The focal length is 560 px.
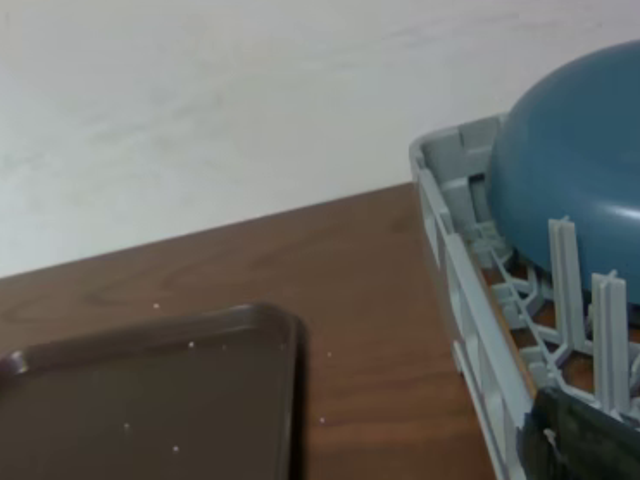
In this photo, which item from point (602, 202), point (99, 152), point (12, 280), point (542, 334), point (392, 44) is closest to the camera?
point (602, 202)

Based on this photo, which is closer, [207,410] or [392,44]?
[207,410]

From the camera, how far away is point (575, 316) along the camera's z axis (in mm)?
333

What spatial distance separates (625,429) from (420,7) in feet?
1.740

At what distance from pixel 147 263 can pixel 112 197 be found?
3.76 inches

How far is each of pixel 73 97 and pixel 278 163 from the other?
240 millimetres

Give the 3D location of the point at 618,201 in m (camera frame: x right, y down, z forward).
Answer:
(0.151, -0.020, 0.311)

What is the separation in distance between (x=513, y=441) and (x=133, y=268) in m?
0.496

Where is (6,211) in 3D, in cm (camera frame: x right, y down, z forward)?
(-39.5, -3.6, 65.5)

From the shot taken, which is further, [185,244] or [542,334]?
[185,244]

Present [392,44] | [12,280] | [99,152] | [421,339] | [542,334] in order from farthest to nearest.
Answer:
1. [12,280]
2. [99,152]
3. [392,44]
4. [421,339]
5. [542,334]

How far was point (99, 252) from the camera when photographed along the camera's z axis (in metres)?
0.679

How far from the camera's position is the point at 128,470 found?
345 mm

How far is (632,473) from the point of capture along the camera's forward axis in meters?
0.076

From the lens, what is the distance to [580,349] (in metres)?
0.341

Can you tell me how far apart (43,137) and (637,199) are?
57.4cm

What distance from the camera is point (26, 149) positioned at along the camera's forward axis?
2.021 ft

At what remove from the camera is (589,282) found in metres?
0.322

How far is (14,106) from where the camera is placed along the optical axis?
1.948 ft

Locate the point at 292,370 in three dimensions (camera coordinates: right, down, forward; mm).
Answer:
(-20, 89, 386)

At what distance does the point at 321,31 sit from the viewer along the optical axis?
1.832 feet

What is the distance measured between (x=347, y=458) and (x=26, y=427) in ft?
0.835

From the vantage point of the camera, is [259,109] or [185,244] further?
[185,244]
